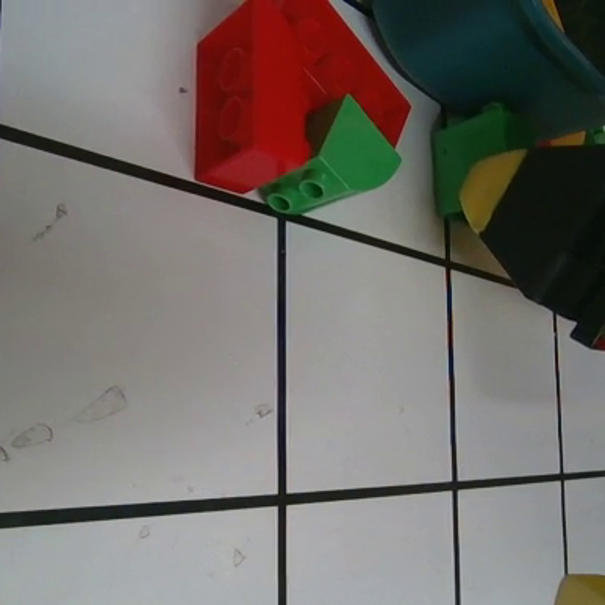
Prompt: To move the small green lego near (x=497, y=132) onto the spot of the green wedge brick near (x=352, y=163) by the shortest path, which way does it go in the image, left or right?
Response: Left

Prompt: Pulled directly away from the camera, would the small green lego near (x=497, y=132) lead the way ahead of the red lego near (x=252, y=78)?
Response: Yes

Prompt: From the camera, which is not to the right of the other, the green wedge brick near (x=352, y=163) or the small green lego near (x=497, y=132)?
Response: The green wedge brick

